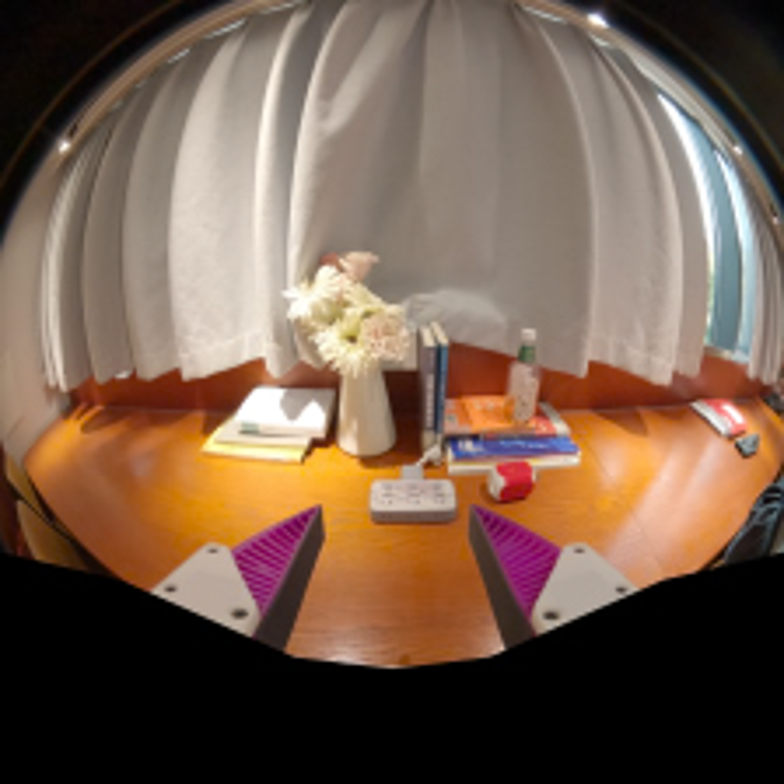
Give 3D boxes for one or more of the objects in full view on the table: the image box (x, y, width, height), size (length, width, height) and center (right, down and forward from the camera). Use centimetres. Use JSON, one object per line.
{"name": "red and white packet", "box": [486, 462, 50, 38], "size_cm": [8.0, 4.1, 5.9], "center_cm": [20.8, 16.4, 49.0]}

